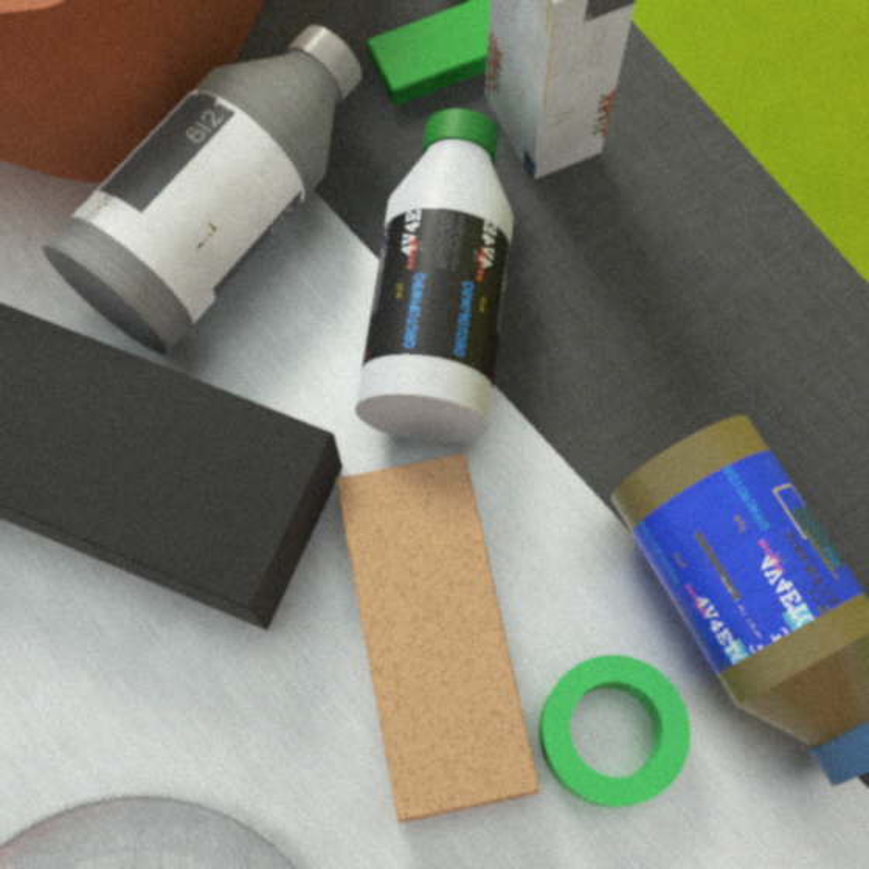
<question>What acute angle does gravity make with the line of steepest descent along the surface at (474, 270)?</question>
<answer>About 58°.</answer>
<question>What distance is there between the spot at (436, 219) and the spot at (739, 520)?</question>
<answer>About 15 cm.</answer>
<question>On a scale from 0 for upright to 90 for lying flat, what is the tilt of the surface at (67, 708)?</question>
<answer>About 90°.</answer>
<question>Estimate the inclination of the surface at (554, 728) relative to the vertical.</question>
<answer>About 90°.</answer>
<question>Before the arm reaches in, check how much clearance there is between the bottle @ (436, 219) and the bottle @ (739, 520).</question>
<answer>About 5 cm.</answer>
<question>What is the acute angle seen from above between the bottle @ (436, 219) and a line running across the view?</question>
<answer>About 83°.</answer>
